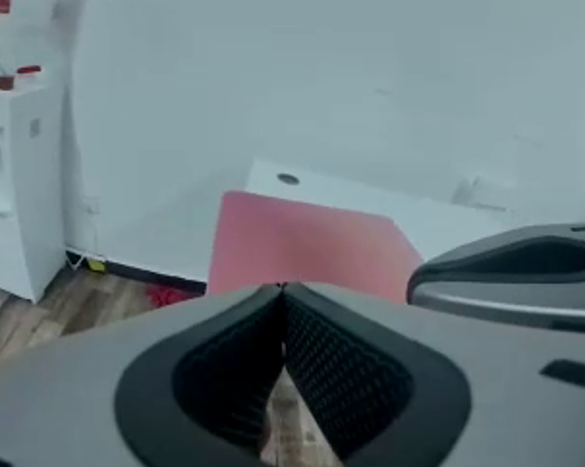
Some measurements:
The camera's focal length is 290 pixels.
Input: What's the depth to the spot at pixel [502, 139]? (Unit: centimetres) Round it.
Output: 111
Input: What's the depth to the spot at pixel [18, 132]? (Unit: centimetres) Round it.
Output: 61
Input: What's the depth to the spot at pixel [222, 95]? (Unit: centimetres) Round it.
Output: 87
Input: What's the depth to the spot at pixel [226, 228]? (Unit: centimetres) Round it.
Output: 53
Input: What's the depth to the spot at pixel [412, 234]? (Unit: centimetres) Round it.
Output: 73
